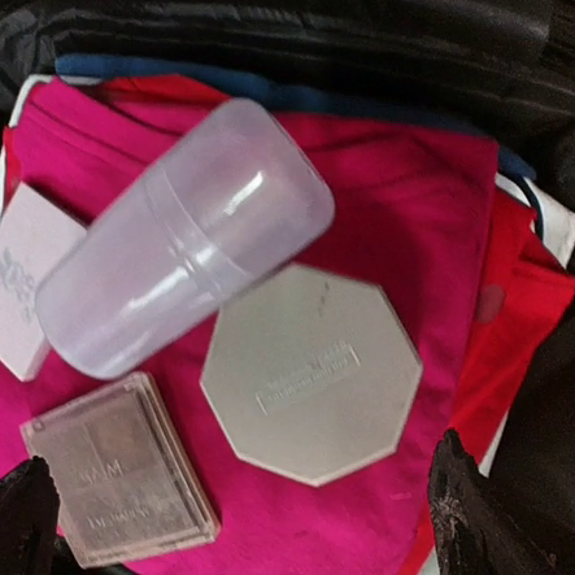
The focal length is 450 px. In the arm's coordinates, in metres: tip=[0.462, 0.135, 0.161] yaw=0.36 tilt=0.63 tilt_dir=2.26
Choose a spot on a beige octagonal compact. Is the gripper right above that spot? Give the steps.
Beige octagonal compact: pixel (309, 374)
Going straight down, the gripper lands at: (266, 449)
Gap right in the picture ≈ 0.014 m
Gap up in the picture ≈ 0.023 m
Picture right, in the arm's axes = (cos(yaw), sin(yaw)) = (cos(0.36), sin(0.36)) = (0.936, 0.352)
Picture up, in the arm's axes = (-sin(yaw), cos(yaw)) = (-0.352, 0.936)
Move = gap right × picture right + gap up × picture up = 0.014 × (0.936, 0.352) + 0.023 × (-0.352, 0.936) = (0.005, 0.026) m
Goal = tip + move = (0.462, 0.135) + (0.005, 0.026) = (0.467, 0.161) m
Length of the move = √(0.005² + 0.026²) = 0.026 m
Lined up (within 0.02 m)? 0.026 ≥ 0.02, so no
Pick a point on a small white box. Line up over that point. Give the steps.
Small white box: pixel (18, 278)
Going straight down, the gripper lands at: (266, 449)
Gap right in the picture ≈ -0.110 m
Gap up in the picture ≈ 0.057 m
Picture right, in the arm's axes = (cos(yaw), sin(yaw)) = (cos(0.36), sin(0.36)) = (0.936, 0.352)
Picture up, in the arm's axes = (-sin(yaw), cos(yaw)) = (-0.352, 0.936)
Move = gap right × picture right + gap up × picture up = -0.110 × (0.936, 0.352) + 0.057 × (-0.352, 0.936) = (-0.123, 0.015) m
Goal = tip + move = (0.462, 0.135) + (-0.123, 0.015) = (0.339, 0.150) m
Length of the move = √((-0.123)² + 0.015²) = 0.124 m
Lined up before the move (within 0.02 m)? 0.124 ≥ 0.02, so no
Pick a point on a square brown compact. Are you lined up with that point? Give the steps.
Square brown compact: pixel (120, 470)
Going straight down, the gripper lands at: (266, 449)
Gap right in the picture ≈ -0.058 m
Gap up in the picture ≈ -0.018 m
Picture right, in the arm's axes = (cos(yaw), sin(yaw)) = (cos(0.36), sin(0.36)) = (0.936, 0.352)
Picture up, in the arm's axes = (-sin(yaw), cos(yaw)) = (-0.352, 0.936)
Move = gap right × picture right + gap up × picture up = -0.058 × (0.936, 0.352) + (-0.018) × (-0.352, 0.936) = (-0.048, -0.037) m
Goal = tip + move = (0.462, 0.135) + (-0.048, -0.037) = (0.414, 0.098) m
Length of the move = √((-0.048)² + (-0.037)²) = 0.061 m
Lined up (within 0.02 m)? 0.061 ≥ 0.02, so no
